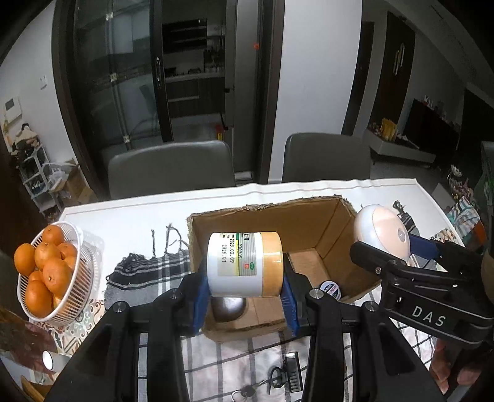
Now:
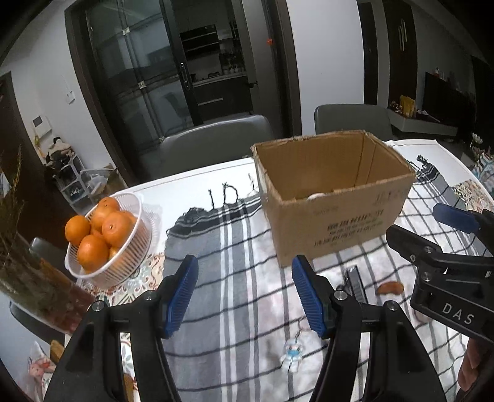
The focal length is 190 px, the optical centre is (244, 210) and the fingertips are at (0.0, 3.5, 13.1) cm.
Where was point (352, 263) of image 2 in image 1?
[294, 347]
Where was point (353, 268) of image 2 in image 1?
[293, 355]
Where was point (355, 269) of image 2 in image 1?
[295, 357]
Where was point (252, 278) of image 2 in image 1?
[187, 348]
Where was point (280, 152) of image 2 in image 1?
[225, 222]
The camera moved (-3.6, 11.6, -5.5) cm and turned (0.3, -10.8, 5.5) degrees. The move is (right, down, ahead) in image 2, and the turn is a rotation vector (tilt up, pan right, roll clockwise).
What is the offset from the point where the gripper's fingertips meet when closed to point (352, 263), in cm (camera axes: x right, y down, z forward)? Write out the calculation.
Match in image 1: (294, 347)
Lens distortion: too large to triangulate
Depth ≈ 27.8 cm
Right of the camera ≈ 18.3 cm
Down from the camera ≈ 9.1 cm
Offset = (right, down, depth) - fingertips = (18.3, 9.1, 27.8) - (0.0, 3.5, 13.1) = (18.3, 5.6, 14.7) cm
Would closing now pinch that exact spot? no
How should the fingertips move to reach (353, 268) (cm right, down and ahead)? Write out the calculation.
Match in image 1: (293, 355)
Lens distortion: too large to triangulate
Depth ≈ 24.9 cm
Right of the camera ≈ 16.7 cm
Down from the camera ≈ 9.0 cm
Offset = (right, down, depth) - fingertips = (16.7, 9.0, 24.9) - (0.0, 3.5, 13.1) = (16.7, 5.5, 11.8) cm
Would closing now pinch that exact spot? no
